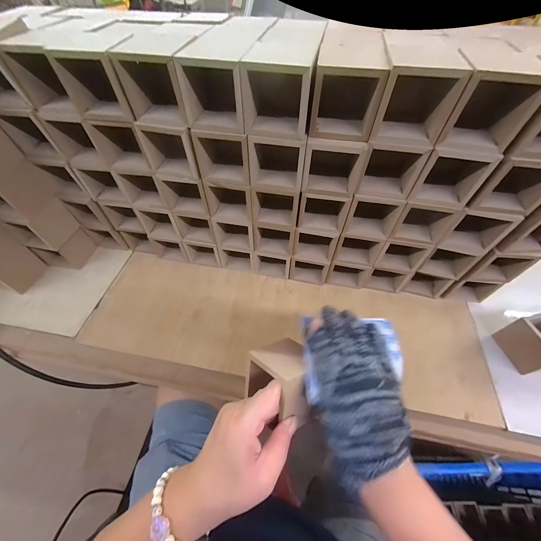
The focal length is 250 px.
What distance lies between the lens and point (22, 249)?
0.41 metres

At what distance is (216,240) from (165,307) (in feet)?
0.45

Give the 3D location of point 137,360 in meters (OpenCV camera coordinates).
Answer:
(-0.192, 0.129, 0.363)

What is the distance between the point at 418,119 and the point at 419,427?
0.37 metres

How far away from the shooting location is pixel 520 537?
1.980 feet

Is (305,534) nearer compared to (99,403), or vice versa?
(305,534)

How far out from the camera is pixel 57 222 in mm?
397

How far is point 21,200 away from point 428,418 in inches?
24.41

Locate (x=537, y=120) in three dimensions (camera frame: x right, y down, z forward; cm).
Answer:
(22.6, -12.7, 21.3)

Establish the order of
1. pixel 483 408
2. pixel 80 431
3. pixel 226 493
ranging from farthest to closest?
pixel 80 431
pixel 483 408
pixel 226 493

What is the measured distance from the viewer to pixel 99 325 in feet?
1.28

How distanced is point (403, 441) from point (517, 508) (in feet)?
2.66

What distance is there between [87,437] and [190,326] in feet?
1.30

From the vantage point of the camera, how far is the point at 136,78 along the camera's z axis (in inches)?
10.02

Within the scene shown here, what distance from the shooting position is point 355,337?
251 mm

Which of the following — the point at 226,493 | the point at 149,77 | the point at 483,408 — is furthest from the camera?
the point at 483,408

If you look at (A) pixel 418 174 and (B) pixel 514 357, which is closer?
(A) pixel 418 174

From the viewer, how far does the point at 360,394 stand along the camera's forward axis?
0.696 feet

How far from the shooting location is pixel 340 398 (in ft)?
0.70

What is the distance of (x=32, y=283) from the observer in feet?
1.44

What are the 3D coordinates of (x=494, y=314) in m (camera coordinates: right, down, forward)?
(0.358, 0.070, 0.402)

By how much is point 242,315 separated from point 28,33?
410 millimetres

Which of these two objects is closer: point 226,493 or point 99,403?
point 226,493
